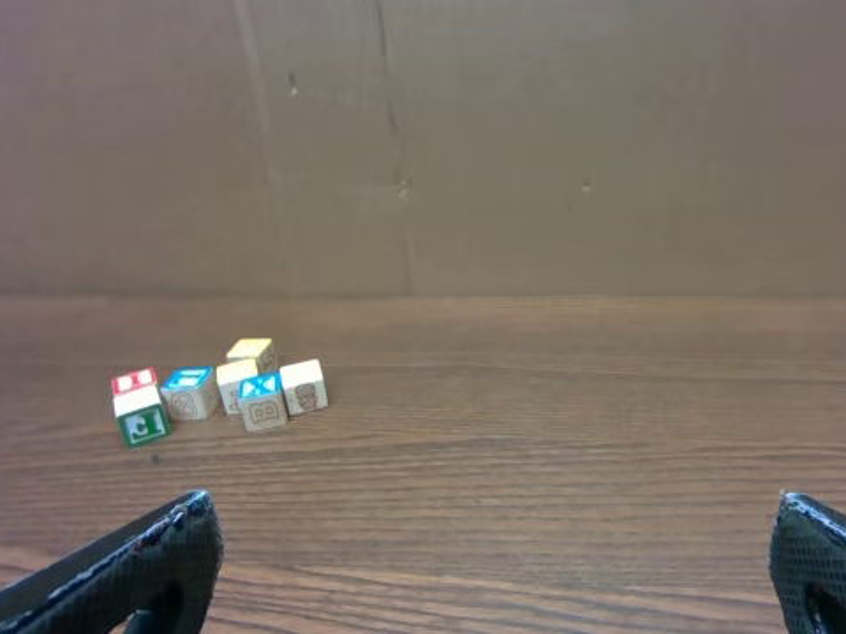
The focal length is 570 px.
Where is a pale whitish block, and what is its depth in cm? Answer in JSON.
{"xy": [304, 379], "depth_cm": 44.2}
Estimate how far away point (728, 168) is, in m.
0.56
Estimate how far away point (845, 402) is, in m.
0.42
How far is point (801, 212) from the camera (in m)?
0.56
